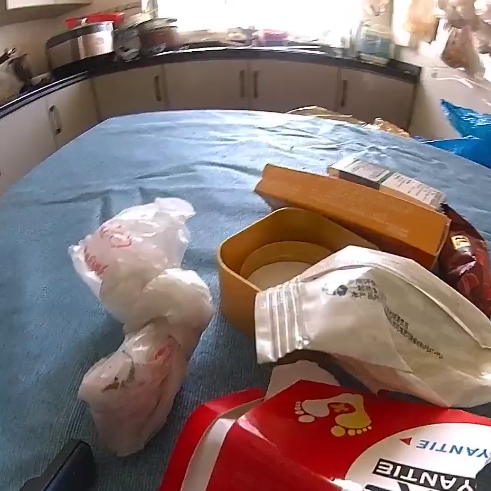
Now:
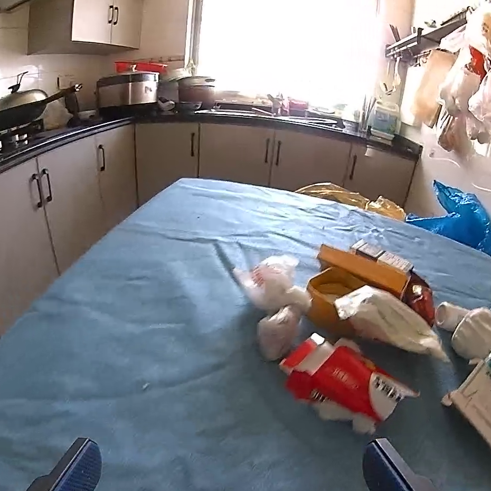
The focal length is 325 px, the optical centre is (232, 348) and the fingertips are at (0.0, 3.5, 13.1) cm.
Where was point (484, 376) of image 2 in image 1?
out of view
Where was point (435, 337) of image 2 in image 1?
out of view
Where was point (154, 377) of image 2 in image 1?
out of view
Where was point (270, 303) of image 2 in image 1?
[126, 311]
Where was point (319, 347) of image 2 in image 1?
[207, 436]
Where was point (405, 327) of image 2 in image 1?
[452, 343]
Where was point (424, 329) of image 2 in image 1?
[489, 337]
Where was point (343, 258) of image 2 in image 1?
[311, 188]
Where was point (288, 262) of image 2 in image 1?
[169, 212]
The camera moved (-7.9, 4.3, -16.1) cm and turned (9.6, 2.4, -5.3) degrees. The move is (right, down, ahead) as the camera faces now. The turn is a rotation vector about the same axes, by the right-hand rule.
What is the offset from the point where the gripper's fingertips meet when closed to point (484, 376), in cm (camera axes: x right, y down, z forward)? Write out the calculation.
Match in image 1: out of view, so can't triangulate
Estimated depth: about 21.3 cm
Right of the camera: about 21.3 cm
Down from the camera: about 2.3 cm
From the fingertips = (right, down, depth) - fingertips = (21.3, 2.3, 21.3) - (0.0, 3.5, 13.1) = (21.3, -1.2, 8.2) cm
Between the fingers? no
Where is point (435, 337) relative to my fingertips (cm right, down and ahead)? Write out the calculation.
Match in image 1: out of view, so can't triangulate
Estimated depth: about 25.8 cm
Right of the camera: about 18.7 cm
Down from the camera: about -1.1 cm
From the fingertips = (right, down, depth) - fingertips = (18.7, -1.1, 25.8) - (0.0, 3.5, 13.1) = (18.7, -4.6, 12.7) cm
Between the fingers? no
